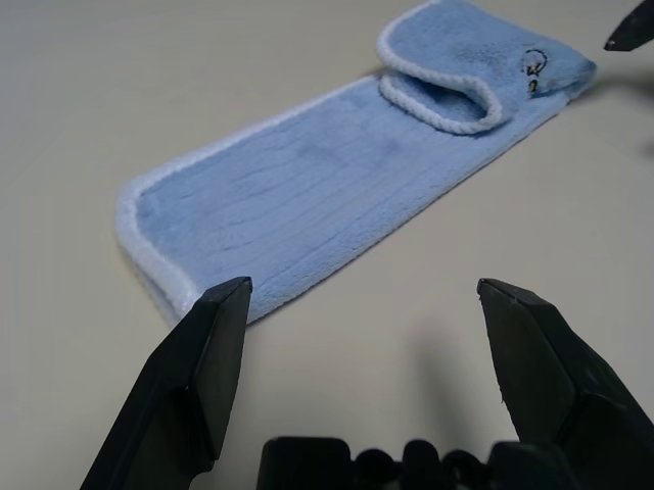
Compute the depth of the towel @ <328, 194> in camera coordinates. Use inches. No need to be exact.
7 in
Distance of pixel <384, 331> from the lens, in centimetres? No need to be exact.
14 cm
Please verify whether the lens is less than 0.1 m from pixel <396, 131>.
no
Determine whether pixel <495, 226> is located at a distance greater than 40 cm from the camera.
no
